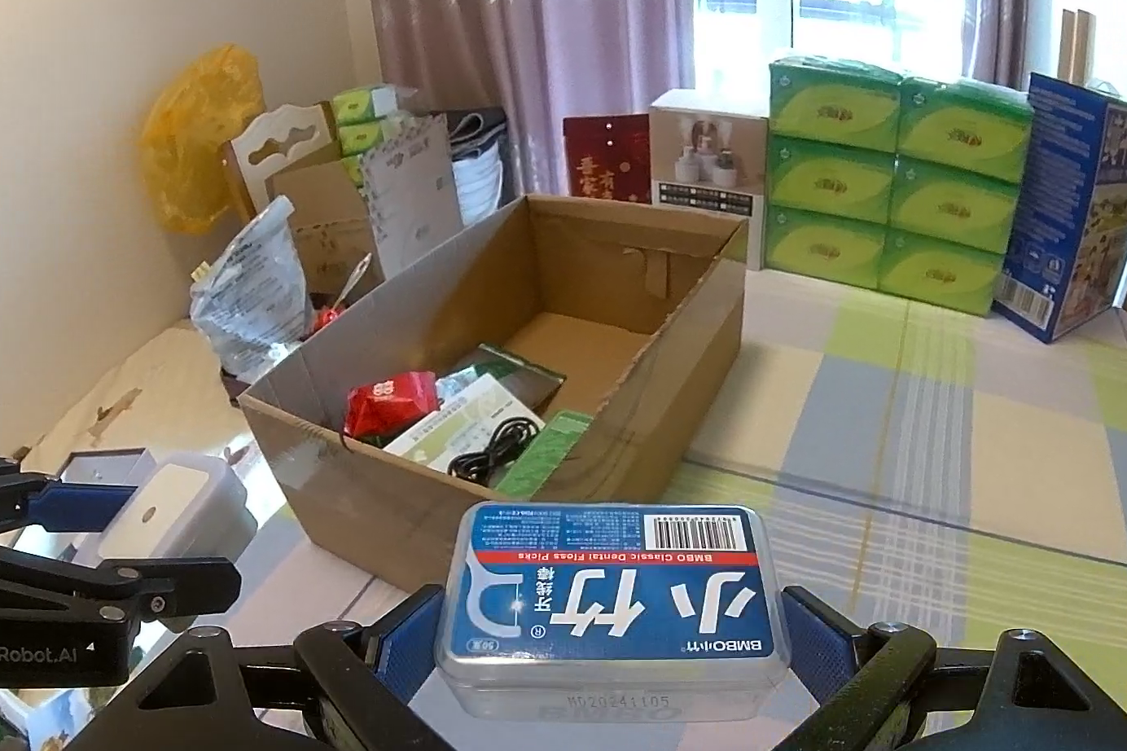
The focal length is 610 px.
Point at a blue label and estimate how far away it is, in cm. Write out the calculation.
Location: (554, 581)
Edge pixels: (460, 581), (763, 584)
Size in the image = √((763 - 460)² + (584 - 581)²) = 303 px
True size ≈ 6.7 cm
Distance from the camera = focal length × true size / size in the image = 610 × 6.7 / 303 = 13.5 cm
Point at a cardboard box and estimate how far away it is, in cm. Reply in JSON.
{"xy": [1092, 144], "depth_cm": 38.0}
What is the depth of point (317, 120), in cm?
128.4
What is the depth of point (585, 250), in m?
0.532
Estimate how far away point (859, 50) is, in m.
1.288
